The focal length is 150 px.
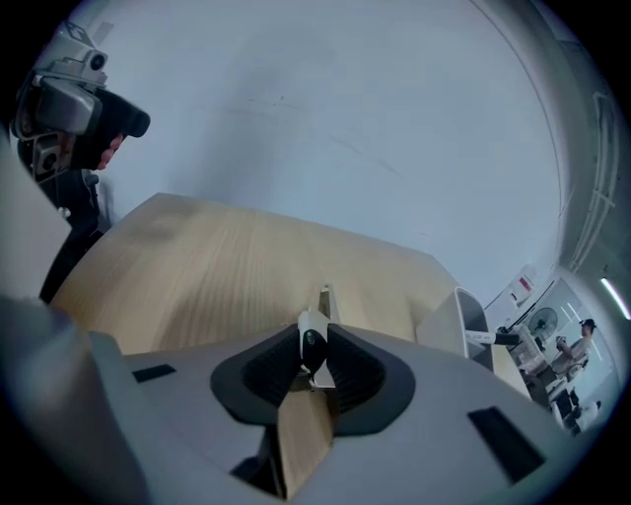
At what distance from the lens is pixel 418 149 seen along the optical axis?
41.4 centimetres

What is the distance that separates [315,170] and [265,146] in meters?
0.191

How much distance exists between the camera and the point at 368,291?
23.4cm

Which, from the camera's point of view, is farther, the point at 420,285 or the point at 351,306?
the point at 420,285

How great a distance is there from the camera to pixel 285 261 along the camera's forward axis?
0.217 metres

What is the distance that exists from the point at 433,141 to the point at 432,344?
2.139 ft

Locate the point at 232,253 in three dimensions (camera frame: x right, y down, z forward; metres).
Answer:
(-0.112, 0.004, 0.188)

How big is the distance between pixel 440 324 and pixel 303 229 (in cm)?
29.7

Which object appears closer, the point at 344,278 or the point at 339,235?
the point at 344,278

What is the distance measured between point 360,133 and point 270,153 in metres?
0.307

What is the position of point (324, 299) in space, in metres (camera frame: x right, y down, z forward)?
(0.013, 0.062, 0.186)

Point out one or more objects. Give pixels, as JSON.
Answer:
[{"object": "clip", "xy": [314, 337]}]

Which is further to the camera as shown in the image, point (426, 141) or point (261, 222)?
point (426, 141)

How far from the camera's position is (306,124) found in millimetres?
392

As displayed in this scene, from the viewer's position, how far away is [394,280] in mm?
295

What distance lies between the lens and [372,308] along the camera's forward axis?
0.206m

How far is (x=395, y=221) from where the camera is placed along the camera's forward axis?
1.902 ft

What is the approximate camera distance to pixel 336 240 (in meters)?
0.339
